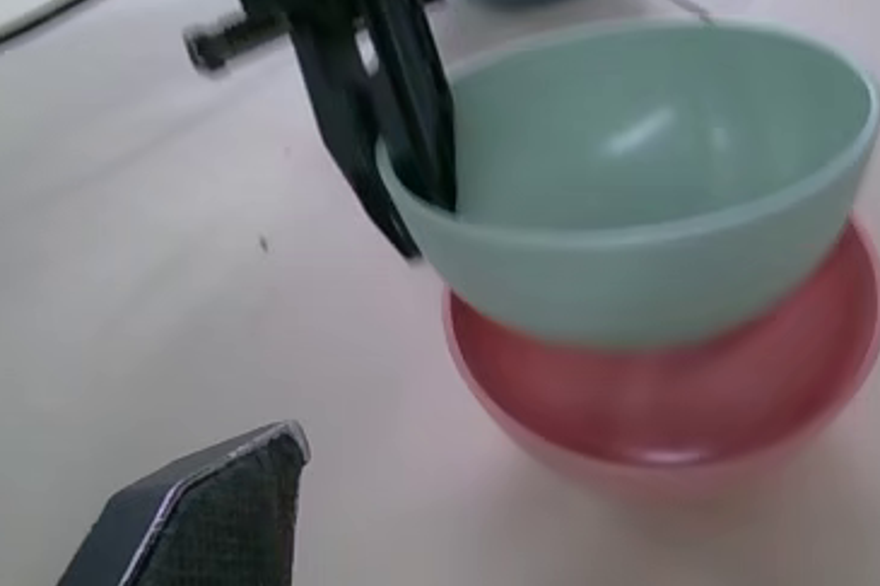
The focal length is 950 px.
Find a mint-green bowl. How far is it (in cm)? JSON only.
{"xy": [659, 172], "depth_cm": 30.0}
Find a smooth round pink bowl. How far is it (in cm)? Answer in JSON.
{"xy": [681, 420], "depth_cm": 29.0}
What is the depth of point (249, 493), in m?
0.088
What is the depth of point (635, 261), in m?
0.212
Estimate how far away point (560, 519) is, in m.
0.283
